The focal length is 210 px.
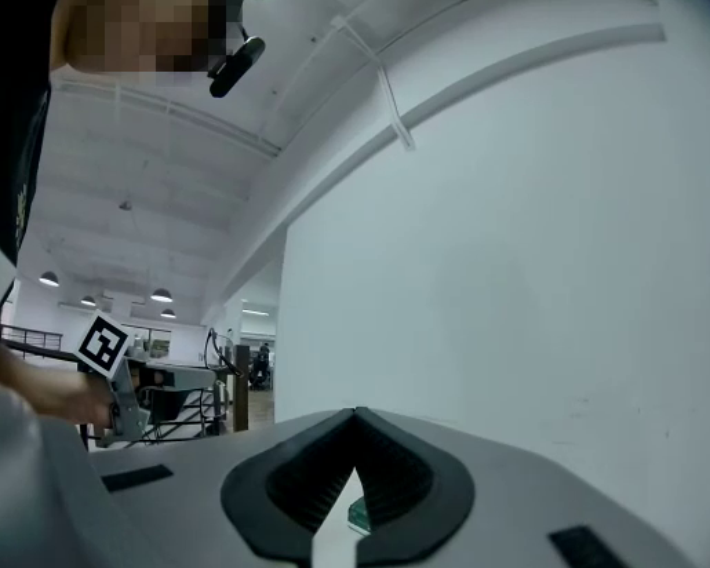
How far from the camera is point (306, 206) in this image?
4.371 ft

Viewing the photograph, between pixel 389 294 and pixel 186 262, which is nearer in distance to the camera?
pixel 389 294

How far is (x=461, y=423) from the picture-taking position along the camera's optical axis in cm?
41.0

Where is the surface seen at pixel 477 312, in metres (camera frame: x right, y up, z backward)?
(0.304, -0.065, -0.469)

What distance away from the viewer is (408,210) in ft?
2.342

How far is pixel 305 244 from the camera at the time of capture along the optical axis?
124.4 centimetres

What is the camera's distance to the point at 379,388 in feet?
2.021

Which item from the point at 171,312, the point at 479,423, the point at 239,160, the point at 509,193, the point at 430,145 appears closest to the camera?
the point at 479,423

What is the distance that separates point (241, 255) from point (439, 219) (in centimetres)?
246.2

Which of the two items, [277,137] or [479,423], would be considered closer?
[479,423]

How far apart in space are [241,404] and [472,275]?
8.304 ft

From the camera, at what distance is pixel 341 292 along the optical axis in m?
0.878

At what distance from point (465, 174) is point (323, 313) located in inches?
30.61

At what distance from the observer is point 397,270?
0.686 m

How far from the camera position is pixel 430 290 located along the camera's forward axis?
58.2cm

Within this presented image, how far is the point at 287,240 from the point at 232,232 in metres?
2.748

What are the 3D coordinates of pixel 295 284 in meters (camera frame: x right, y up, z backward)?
(-0.353, -0.001, -1.214)

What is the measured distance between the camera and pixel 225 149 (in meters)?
2.249

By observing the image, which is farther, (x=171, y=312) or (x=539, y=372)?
(x=171, y=312)

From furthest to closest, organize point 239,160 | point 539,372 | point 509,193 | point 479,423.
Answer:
point 239,160, point 509,193, point 479,423, point 539,372

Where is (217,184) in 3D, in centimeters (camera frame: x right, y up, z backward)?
(-212.4, 160.3, -278.0)

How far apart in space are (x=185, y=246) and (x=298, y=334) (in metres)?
4.846

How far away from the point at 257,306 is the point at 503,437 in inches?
192.09
